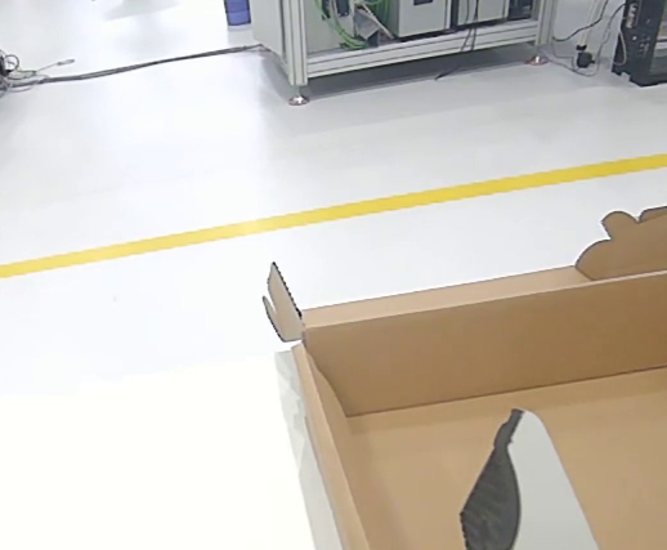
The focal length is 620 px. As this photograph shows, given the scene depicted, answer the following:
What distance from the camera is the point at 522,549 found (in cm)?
9.3

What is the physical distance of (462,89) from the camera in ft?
9.903

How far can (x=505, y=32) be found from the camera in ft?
10.718

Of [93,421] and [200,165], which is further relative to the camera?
[200,165]

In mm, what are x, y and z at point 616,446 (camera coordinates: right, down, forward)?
(166, 102, 396)

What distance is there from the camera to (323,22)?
3.111 metres

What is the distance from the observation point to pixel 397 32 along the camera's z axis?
3161mm

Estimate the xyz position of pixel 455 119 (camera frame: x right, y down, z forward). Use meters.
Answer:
(0.468, -0.610, 2.765)

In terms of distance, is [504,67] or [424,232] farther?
[504,67]

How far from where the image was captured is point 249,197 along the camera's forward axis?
229.9cm

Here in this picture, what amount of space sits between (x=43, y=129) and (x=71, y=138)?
29.0cm

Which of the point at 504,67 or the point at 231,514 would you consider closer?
the point at 231,514

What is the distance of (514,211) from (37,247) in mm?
1584

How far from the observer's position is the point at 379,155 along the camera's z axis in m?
2.524

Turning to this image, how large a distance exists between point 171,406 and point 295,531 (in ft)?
0.443

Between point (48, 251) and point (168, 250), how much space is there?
1.516ft

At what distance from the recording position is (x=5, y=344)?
5.310ft

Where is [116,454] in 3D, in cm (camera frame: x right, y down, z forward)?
(-14.2, 11.8, 38.7)

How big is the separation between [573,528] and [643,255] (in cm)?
54.7

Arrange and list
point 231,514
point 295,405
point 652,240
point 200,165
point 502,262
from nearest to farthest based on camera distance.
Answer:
1. point 231,514
2. point 295,405
3. point 652,240
4. point 502,262
5. point 200,165

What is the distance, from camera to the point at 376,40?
3.217 metres

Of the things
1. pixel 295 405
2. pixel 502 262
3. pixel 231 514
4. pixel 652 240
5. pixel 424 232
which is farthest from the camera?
pixel 424 232

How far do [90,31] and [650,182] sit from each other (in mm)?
3994
